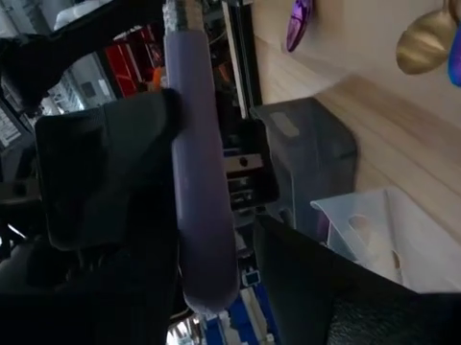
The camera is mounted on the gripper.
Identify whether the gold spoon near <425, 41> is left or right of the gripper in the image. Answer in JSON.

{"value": "right"}

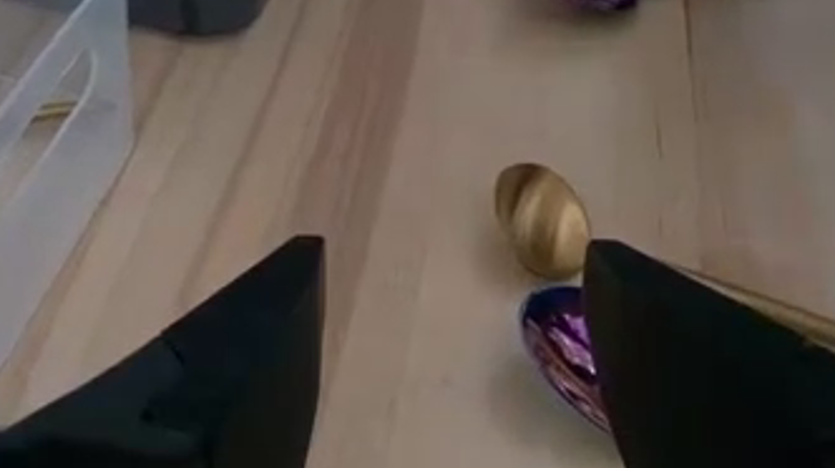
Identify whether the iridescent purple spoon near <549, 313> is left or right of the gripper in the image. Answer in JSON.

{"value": "right"}

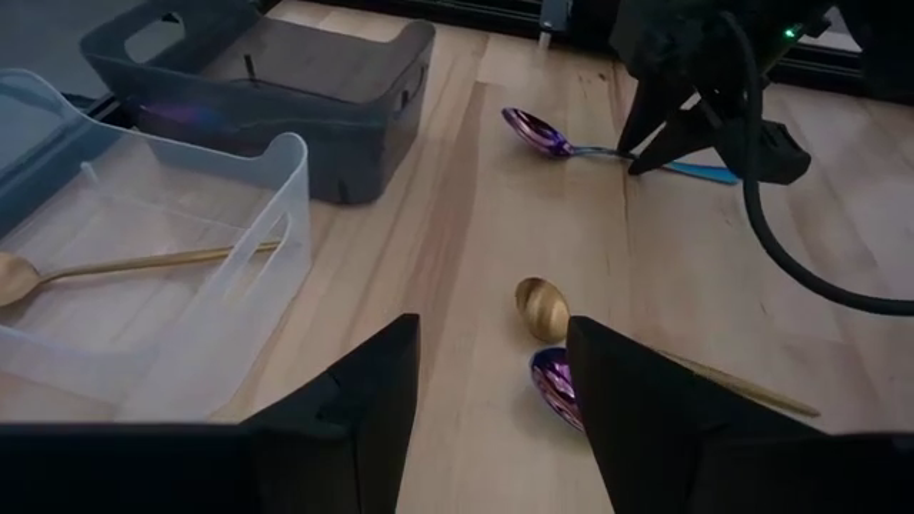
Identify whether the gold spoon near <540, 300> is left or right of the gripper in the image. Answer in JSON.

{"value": "right"}

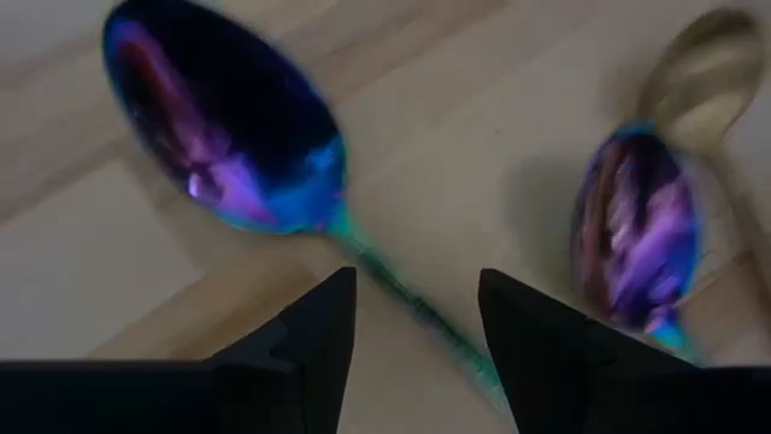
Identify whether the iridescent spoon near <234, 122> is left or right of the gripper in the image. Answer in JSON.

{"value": "left"}

